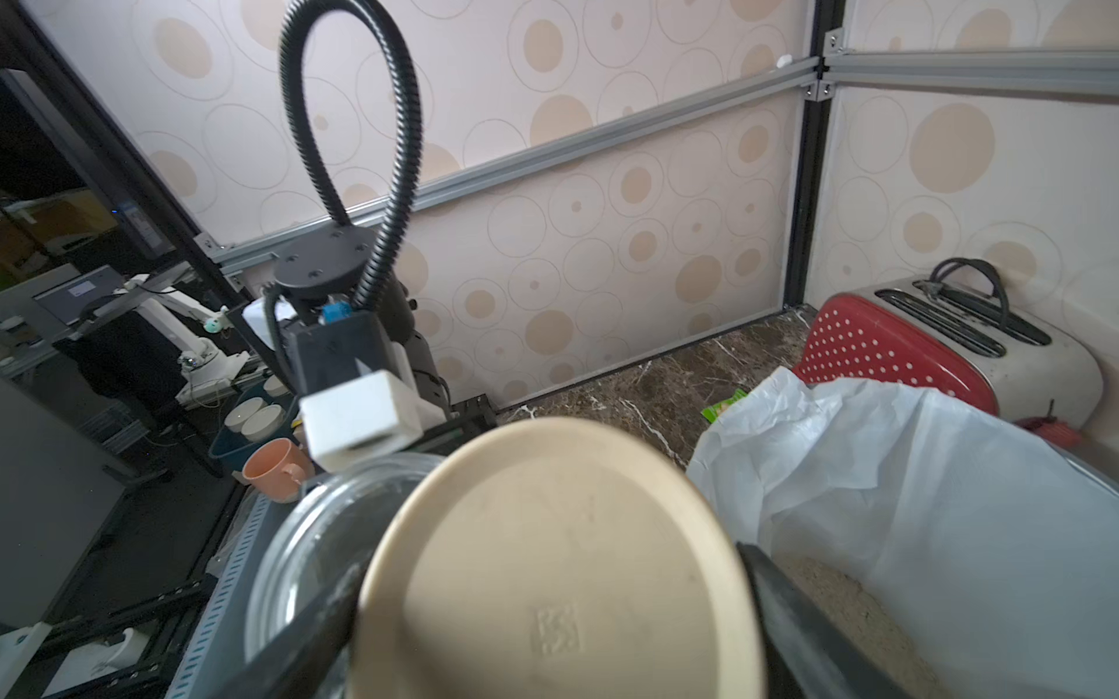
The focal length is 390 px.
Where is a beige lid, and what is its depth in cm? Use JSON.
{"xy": [557, 574], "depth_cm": 7.5}
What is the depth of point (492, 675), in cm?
7.0
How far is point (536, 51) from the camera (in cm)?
56.5
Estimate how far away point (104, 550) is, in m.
1.869
